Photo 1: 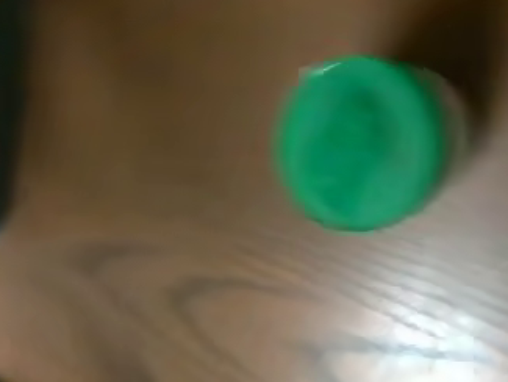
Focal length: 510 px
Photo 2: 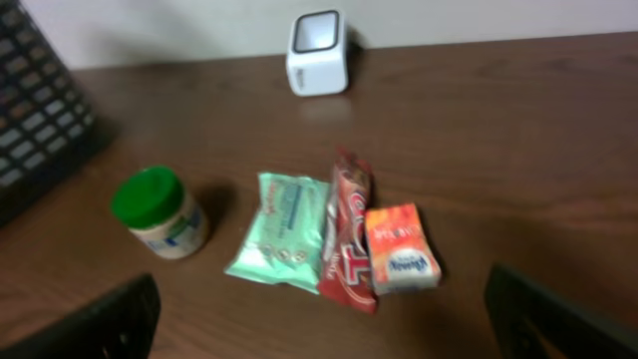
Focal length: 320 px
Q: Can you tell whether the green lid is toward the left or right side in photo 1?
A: right
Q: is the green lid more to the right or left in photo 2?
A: left
